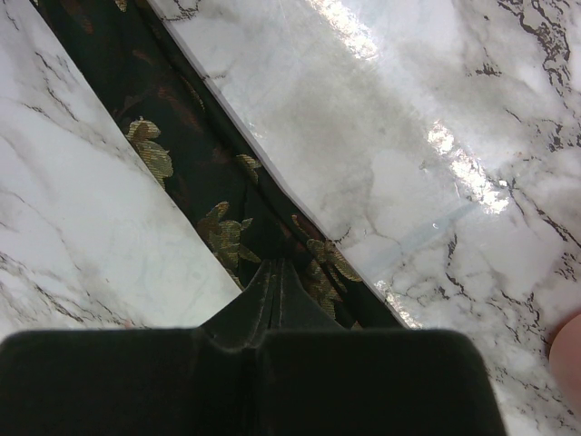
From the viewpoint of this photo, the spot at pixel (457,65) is 120mm away.
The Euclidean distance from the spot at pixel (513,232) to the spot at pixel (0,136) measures 222mm.
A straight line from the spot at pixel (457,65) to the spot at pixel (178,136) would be 105mm long.
